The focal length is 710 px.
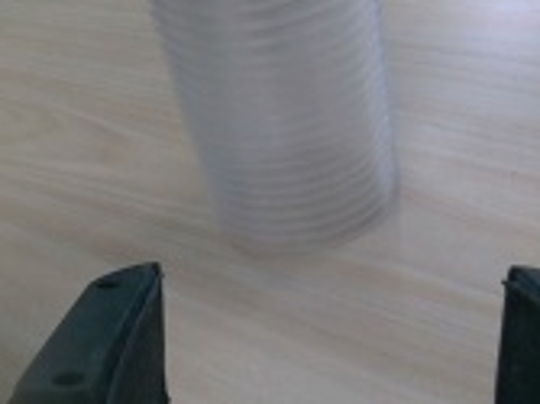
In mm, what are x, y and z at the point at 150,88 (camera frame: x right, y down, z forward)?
(-62, -58, 372)

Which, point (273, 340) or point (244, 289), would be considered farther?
point (244, 289)

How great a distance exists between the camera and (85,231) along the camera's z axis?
0.911 ft

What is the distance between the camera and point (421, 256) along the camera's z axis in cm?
22.6

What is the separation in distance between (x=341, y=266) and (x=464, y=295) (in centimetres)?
4.1

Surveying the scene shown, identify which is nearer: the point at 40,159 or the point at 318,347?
the point at 318,347

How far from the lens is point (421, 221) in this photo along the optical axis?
0.790 ft

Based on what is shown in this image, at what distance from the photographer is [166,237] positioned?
26.3 cm

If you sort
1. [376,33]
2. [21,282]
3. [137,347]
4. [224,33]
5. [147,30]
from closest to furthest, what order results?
[137,347], [224,33], [376,33], [21,282], [147,30]

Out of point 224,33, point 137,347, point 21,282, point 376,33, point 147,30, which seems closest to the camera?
point 137,347

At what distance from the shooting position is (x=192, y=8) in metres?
0.20

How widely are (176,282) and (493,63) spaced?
0.18 m

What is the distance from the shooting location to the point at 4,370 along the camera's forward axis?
22.2cm

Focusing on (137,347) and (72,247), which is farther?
(72,247)

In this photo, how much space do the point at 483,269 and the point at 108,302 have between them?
154 mm

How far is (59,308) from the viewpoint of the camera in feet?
0.79

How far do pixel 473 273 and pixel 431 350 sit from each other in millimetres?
34

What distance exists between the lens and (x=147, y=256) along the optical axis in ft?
0.84

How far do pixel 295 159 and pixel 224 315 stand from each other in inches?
2.12

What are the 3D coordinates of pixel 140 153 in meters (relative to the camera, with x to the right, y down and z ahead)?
(-0.058, -0.021, 0.318)

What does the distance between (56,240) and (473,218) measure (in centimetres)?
15.8

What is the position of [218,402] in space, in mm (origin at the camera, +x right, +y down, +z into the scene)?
(-15, 57, 194)

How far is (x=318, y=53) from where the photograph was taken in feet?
0.66
